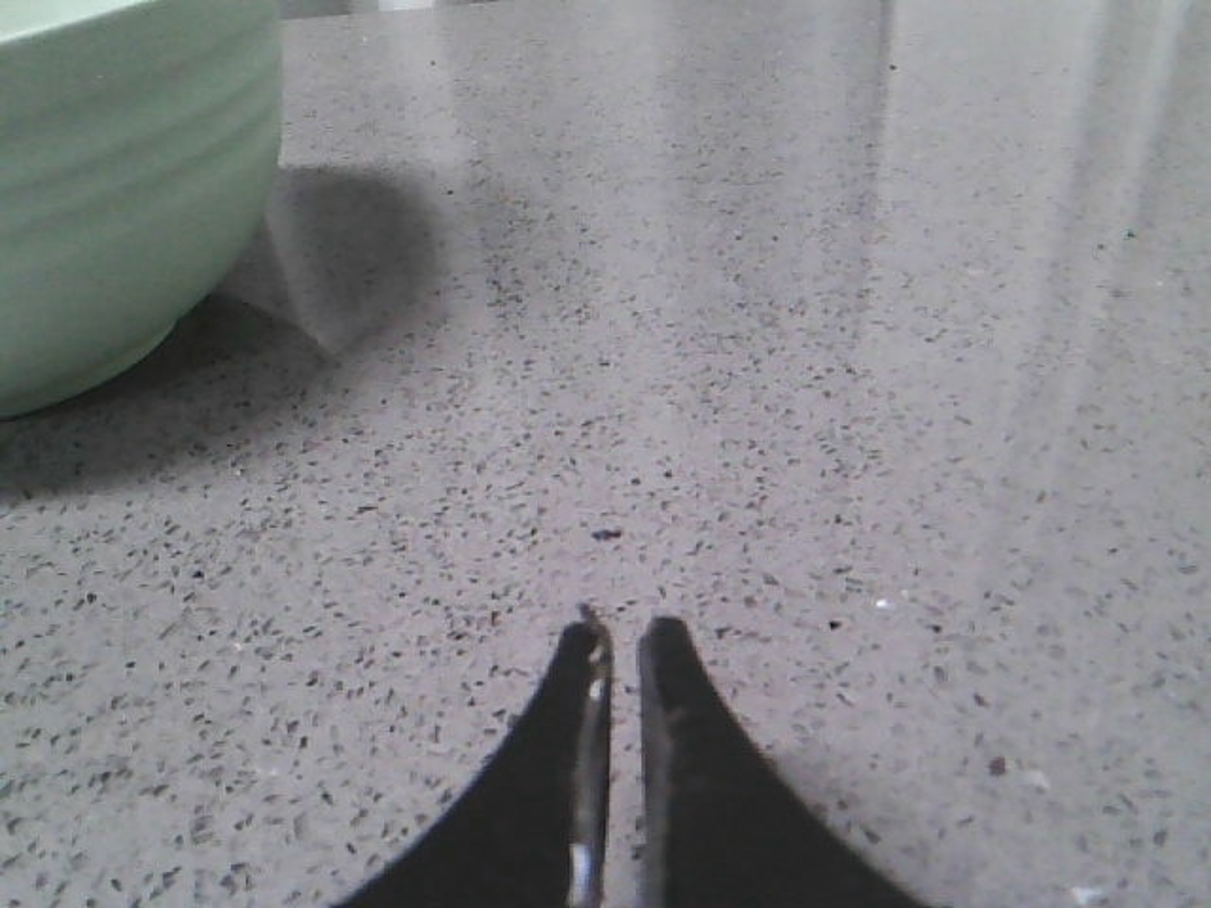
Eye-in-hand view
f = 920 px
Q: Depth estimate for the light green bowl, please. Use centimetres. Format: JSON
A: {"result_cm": 19.6}
